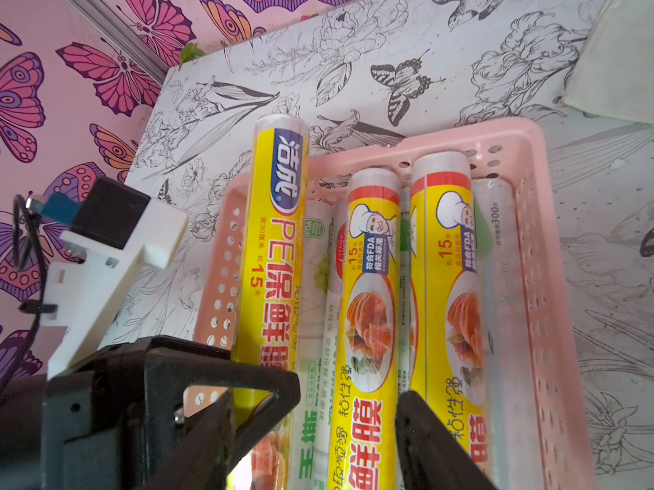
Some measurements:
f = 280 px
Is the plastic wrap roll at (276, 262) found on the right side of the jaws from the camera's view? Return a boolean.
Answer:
false
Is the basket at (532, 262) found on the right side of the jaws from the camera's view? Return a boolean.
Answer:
true
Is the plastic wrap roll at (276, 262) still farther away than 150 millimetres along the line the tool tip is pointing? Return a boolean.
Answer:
false
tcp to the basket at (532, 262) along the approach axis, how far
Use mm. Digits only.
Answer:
93
